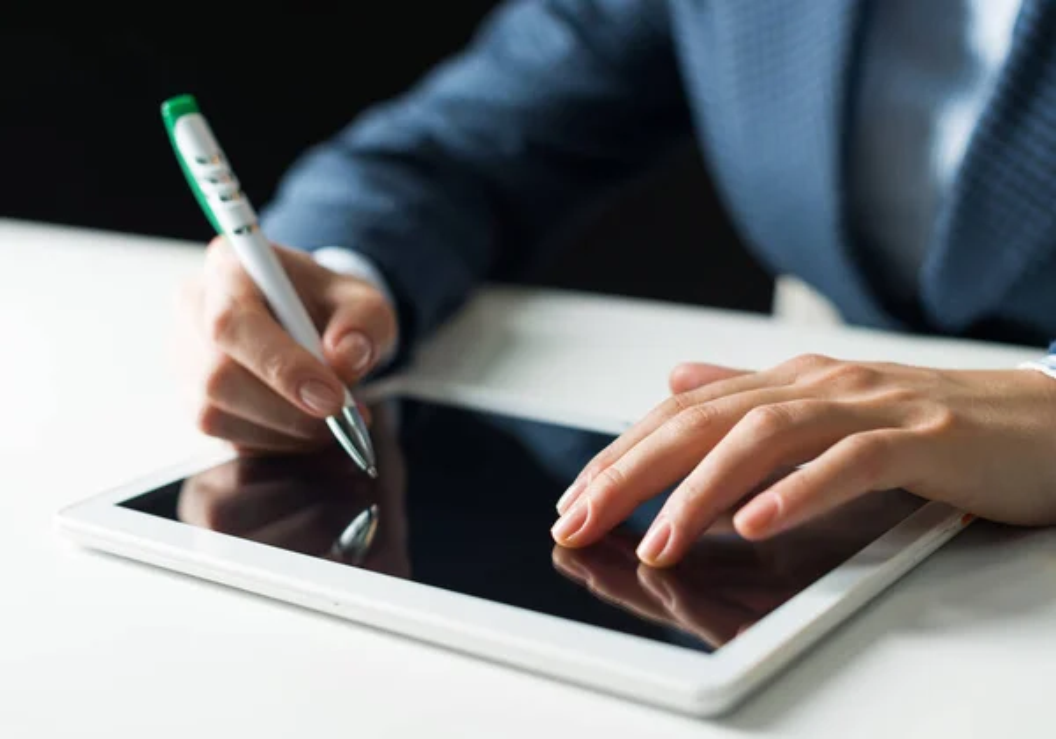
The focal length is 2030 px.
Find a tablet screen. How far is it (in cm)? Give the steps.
Pixel: (507, 519)
Endpoints: (134, 498), (880, 534)
Span in the image = sqrt((880 - 134)^2 + (534 - 498)^2) = 747 px
True span ≈ 22.2 cm
Distance from the camera = focal length * true span / span in the image = 2030 * 22.2 / 747 = 60.3 cm
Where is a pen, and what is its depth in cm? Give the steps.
Pixel: (254, 250)
Endpoints: (169, 99), (377, 472)
Span in the image = sqrt((377 - 169)^2 + (472 - 99)^2) = 427 px
True span ≈ 14.8 cm
Distance from the camera = focal length * true span / span in the image = 2030 * 14.8 / 427 = 70.4 cm
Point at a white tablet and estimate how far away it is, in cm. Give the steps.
Pixel: (509, 560)
Endpoints: (66, 511), (875, 595)
Span in the image = sqrt((875 - 66)^2 + (595 - 511)^2) = 813 px
True span ≈ 23.2 cm
Distance from the camera = focal length * true span / span in the image = 2030 * 23.2 / 813 = 57.9 cm
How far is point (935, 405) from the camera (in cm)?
61.3
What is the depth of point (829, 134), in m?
0.879
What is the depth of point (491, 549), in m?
0.585
